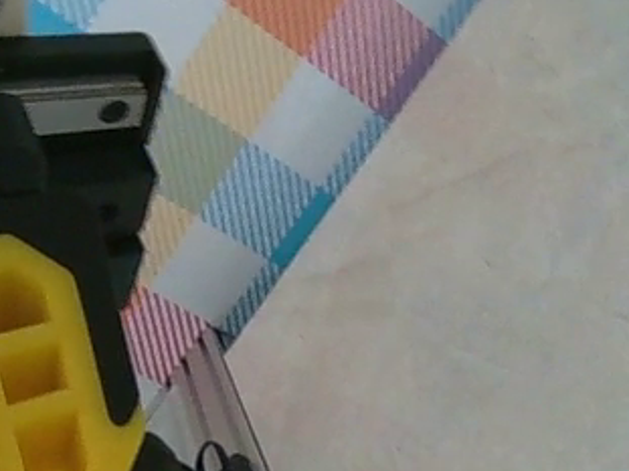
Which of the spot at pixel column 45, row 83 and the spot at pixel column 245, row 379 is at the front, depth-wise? the spot at pixel column 45, row 83
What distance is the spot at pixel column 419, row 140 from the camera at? approximately 0.652 meters
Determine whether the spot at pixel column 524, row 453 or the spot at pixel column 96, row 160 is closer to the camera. the spot at pixel column 96, row 160
